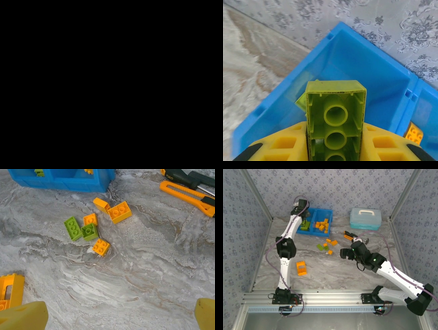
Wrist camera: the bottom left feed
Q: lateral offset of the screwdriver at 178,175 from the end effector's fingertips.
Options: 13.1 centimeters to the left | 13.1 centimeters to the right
13.1 centimeters to the right
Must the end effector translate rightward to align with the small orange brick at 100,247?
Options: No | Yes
No
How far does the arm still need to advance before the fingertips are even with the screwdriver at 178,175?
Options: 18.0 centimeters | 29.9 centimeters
29.9 centimeters
